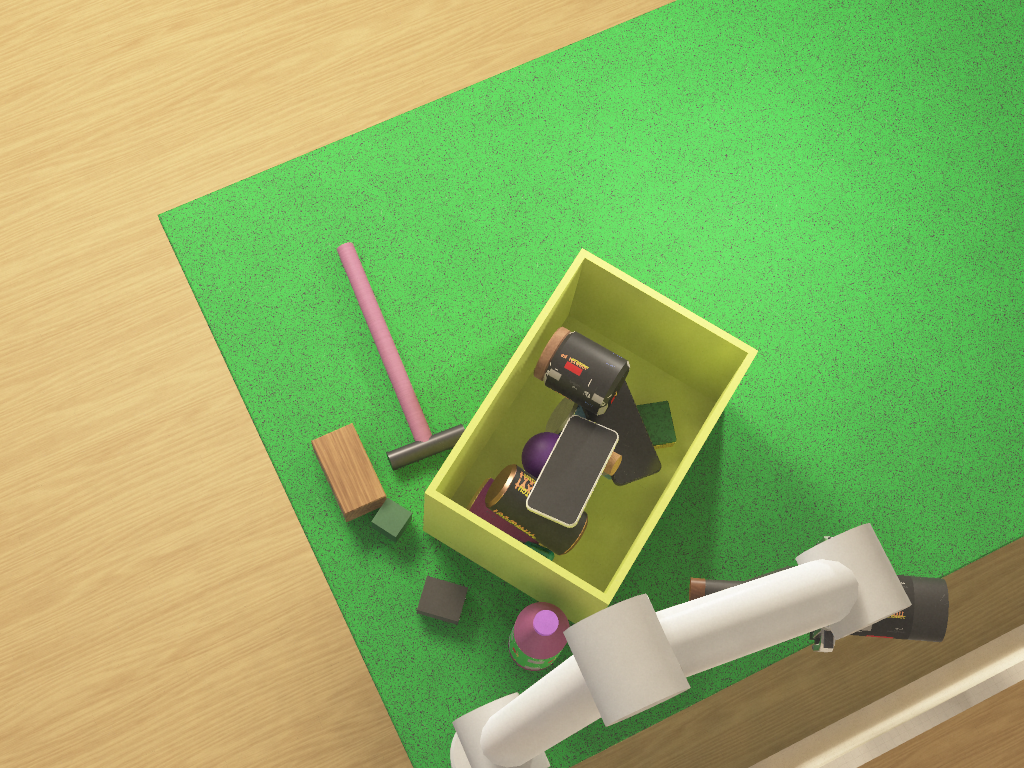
distance from the jar at (581, 370) to the bottle at (538, 636)?
A) 0.5 ft B) 0.1 ft C) 0.3 ft D) 1.1 ft
Answer: D) 1.1 ft
How far is the cube at (391, 520) to the block at (349, 472)?
A) 0.3 ft B) 1.2 ft C) 0.6 ft
Answer: A) 0.3 ft
what is distance of the bottle at (538, 636) to the camera
A) 3.4 ft B) 1.8 ft C) 11.8 ft D) 6.3 ft
Answer: D) 6.3 ft
